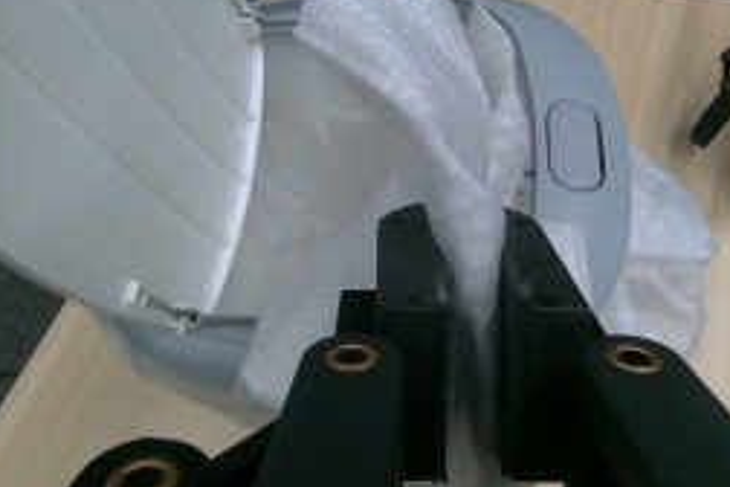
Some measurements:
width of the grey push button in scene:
2.0 centimetres.
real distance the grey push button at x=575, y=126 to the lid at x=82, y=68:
17.4 centimetres.
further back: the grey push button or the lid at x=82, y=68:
The grey push button.
